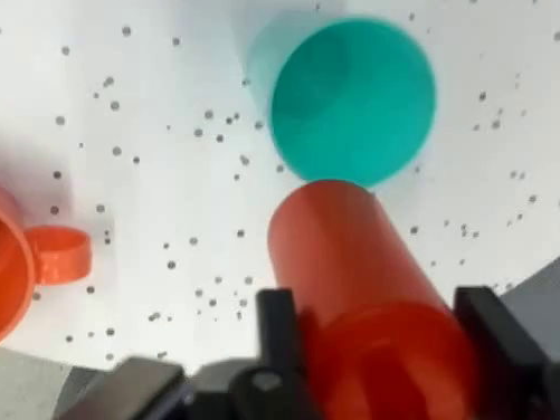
depth from camera for the teal cup near (353, 101)
(in metres) Round it.
~0.23 m
From the camera's point of view, which is nearer: the surface at (432, 165) or the surface at (282, 97)?
the surface at (282, 97)
Checking: how far is the surface at (176, 49) from the teal cup near (353, 101) in metres? Round it.
~0.07 m
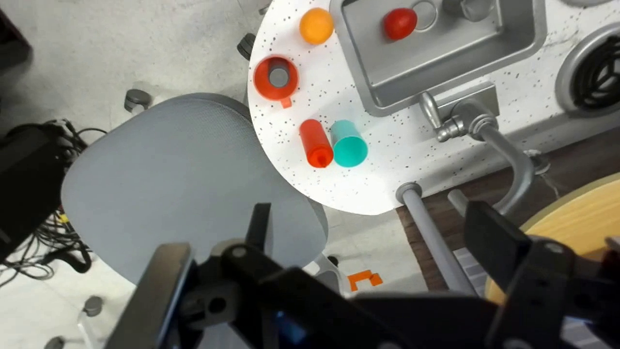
depth from camera for the red cup near (265, 79)
(in metres) Round it.
~0.44 m
From the camera's point of view, which is nearer: the curved faucet near (516, 162) or the grey post near (431, 233)?
the curved faucet
Checking: how far is the grey post near (431, 233) from the orange ball near (316, 25) in metres? Round it.
~0.31 m
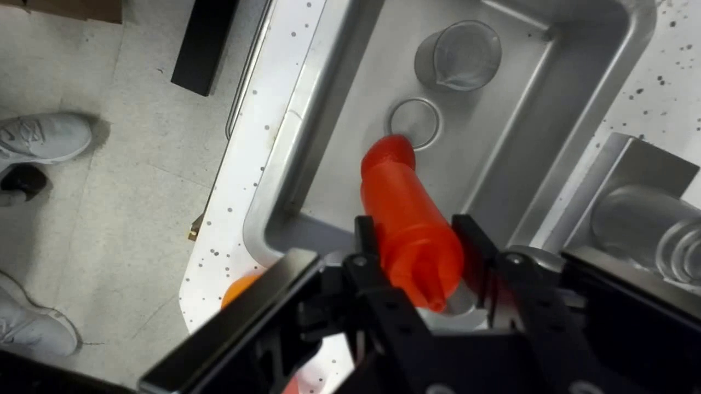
depth from camera for the red-orange sauce bottle near (404, 207)
(in metres) Round it.
~0.16 m
From the camera's point of view, which is nearer: the surface at (66, 346) or the surface at (609, 117)?
the surface at (609, 117)
Checking: how far is the red-orange sauce bottle near (404, 207) from the surface at (66, 346) in metres? Round it.
~1.08 m
